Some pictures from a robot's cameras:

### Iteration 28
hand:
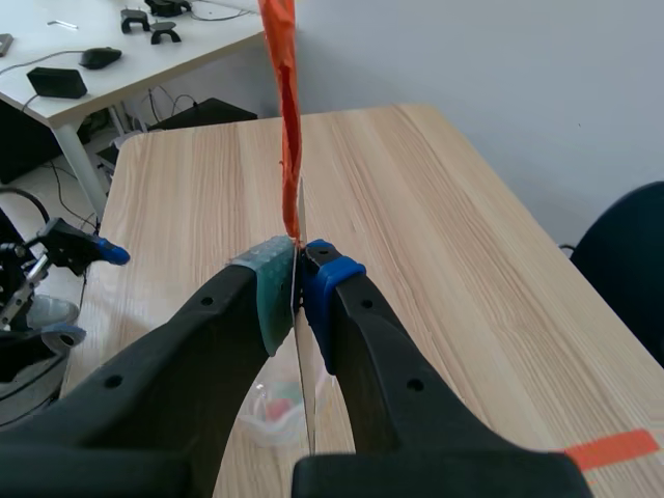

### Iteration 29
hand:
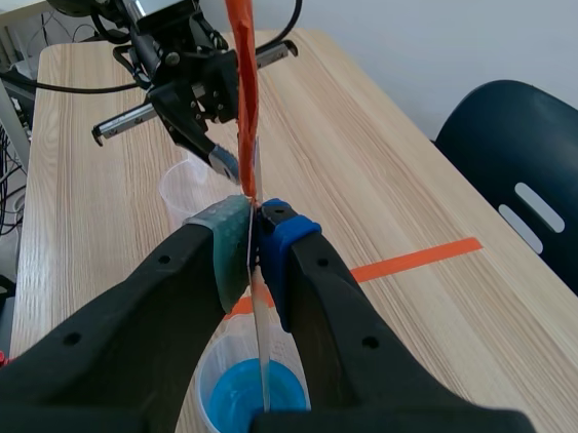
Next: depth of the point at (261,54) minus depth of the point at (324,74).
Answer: about -19.8 in
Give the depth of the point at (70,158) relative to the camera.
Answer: about 22.4 in
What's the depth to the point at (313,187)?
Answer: about 22.4 in
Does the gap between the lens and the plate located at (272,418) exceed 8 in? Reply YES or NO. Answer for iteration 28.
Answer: YES
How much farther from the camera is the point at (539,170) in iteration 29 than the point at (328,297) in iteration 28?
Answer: 21.6 in
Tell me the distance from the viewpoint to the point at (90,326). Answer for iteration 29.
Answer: about 2.7 in
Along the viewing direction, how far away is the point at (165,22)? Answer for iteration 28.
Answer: about 41.0 in
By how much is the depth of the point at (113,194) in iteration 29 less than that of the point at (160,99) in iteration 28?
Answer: 43.2 in
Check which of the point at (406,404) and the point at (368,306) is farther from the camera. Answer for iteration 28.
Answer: the point at (368,306)
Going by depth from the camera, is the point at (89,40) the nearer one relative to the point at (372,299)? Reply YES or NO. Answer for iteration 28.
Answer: NO
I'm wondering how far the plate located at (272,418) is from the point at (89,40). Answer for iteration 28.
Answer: about 44.1 in
